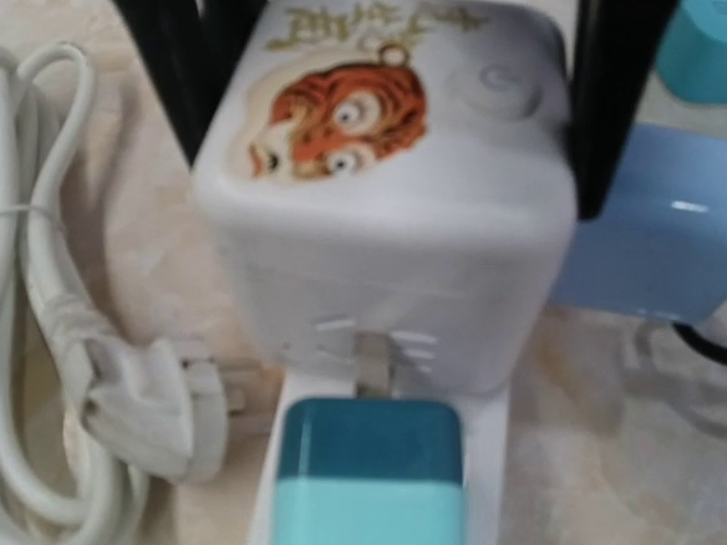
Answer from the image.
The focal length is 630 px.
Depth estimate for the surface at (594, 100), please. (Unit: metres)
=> I'd say 0.082 metres.
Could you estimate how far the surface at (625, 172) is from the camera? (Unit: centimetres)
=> The surface at (625, 172) sits about 11.0 centimetres away.
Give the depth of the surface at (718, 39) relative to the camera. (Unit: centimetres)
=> About 20.2 centimetres from the camera.
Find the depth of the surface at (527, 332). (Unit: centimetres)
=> Depth: 10.8 centimetres.
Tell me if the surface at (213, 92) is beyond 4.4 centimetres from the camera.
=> yes
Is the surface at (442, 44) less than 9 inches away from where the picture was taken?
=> yes
